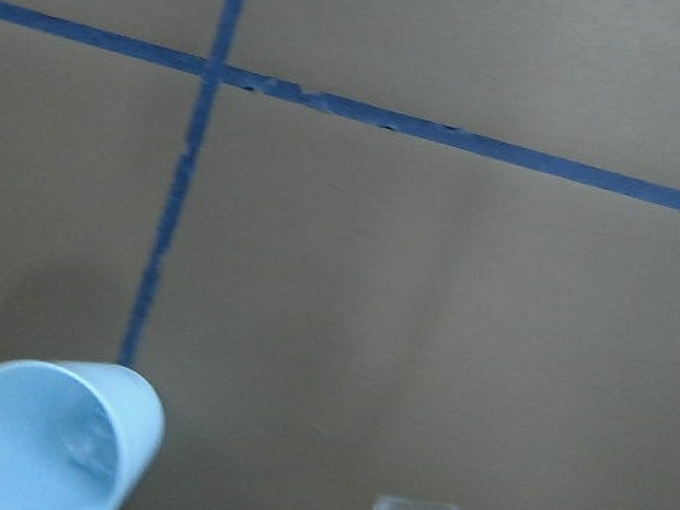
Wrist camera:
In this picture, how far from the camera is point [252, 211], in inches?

Around 13.4in.

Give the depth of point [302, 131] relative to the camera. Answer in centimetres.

Around 34.0cm.

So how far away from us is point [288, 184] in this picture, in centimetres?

Around 33.9cm.

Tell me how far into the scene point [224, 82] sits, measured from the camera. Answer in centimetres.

Around 34.4cm.

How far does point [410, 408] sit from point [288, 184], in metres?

Around 0.128m.

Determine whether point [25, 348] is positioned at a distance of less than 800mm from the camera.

Yep.

